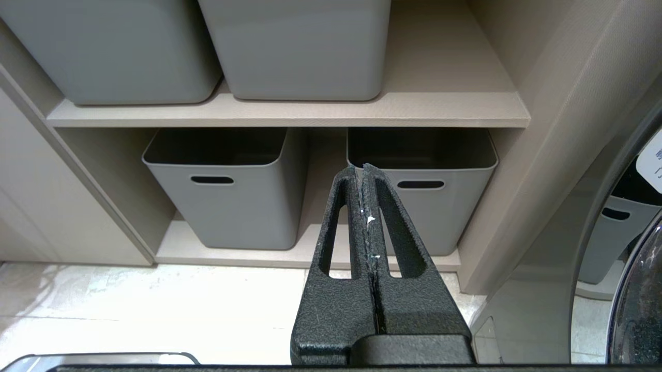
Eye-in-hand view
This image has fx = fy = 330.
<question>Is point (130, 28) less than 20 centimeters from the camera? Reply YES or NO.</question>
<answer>NO</answer>
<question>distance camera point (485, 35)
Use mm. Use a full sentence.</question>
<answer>Point (485, 35) has a depth from the camera of 638 millimeters.</answer>
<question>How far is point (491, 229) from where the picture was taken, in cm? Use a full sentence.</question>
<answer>From the viewpoint of this photo, point (491, 229) is 60 centimeters away.</answer>
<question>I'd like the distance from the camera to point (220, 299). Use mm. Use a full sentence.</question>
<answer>Relative to the camera, point (220, 299) sits at a depth of 774 millimeters.</answer>
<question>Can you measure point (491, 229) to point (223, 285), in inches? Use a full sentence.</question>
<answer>The Euclidean distance from point (491, 229) to point (223, 285) measures 24 inches.</answer>
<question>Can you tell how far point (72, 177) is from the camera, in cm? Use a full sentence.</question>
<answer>In camera coordinates, point (72, 177) has a depth of 58 centimeters.</answer>
